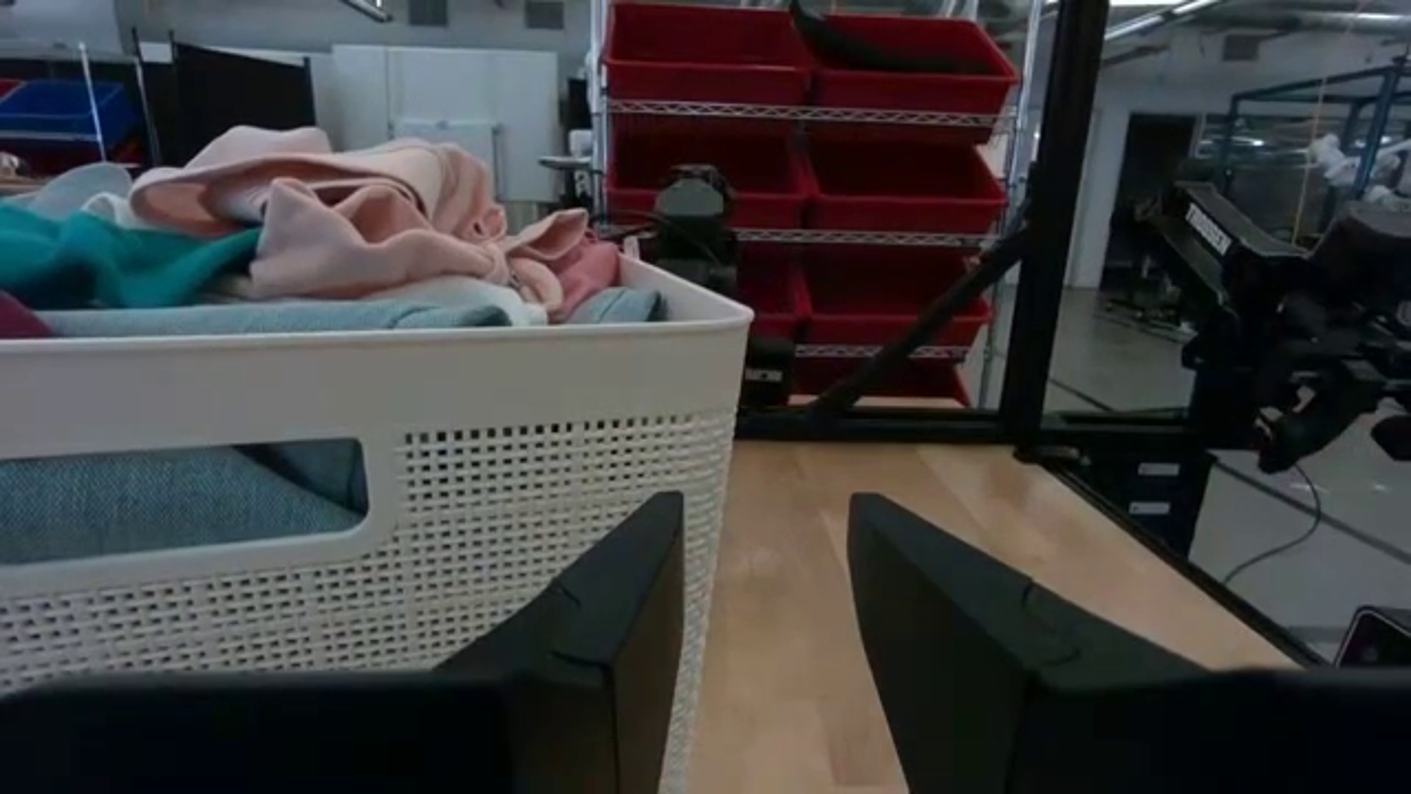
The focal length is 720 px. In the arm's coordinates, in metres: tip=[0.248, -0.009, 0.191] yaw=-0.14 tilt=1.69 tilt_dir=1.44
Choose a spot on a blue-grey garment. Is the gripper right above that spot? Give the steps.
Blue-grey garment: at (625, 305)
Where the gripper would land: below the image
Error right in the image ≈ -0.043 m
Error up in the image ≈ 0.156 m
Image right, in the arm's axes = (cos(yaw), sin(yaw)) = (cos(-0.14), sin(-0.14)) = (0.990, -0.140)
Image up, in the arm's axes = (-sin(yaw), cos(yaw)) = (0.140, 0.990)
Move = error right × image right + error up × image up = -0.043 × (0.990, -0.140) + 0.156 × (0.140, 0.990) = (-0.021, 0.160) m
New position = tip + move = (0.248, -0.009) + (-0.021, 0.160) = (0.227, 0.151) m
Distance to move = √((-0.021)² + 0.160²) = 0.161 m
Lined up (within 0.02 m)? 0.161 ≥ 0.02, so no
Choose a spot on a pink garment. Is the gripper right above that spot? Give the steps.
Pink garment: at (384, 217)
Where the gripper would land: below the image
Error right in the image ≈ -0.125 m
Error up in the image ≈ 0.148 m
Image right, in the arm's axes = (cos(yaw), sin(yaw)) = (cos(-0.14), sin(-0.14)) = (0.990, -0.140)
Image up, in the arm's axes = (-sin(yaw), cos(yaw)) = (0.140, 0.990)
Move = error right × image right + error up × image up = -0.125 × (0.990, -0.140) + 0.148 × (0.140, 0.990) = (-0.103, 0.164) m
New position = tip + move = (0.248, -0.009) + (-0.103, 0.164) = (0.145, 0.155) m
Distance to move = √((-0.103)² + 0.164²) = 0.194 m
Lined up (within 0.02 m)? 0.194 ≥ 0.02, so no
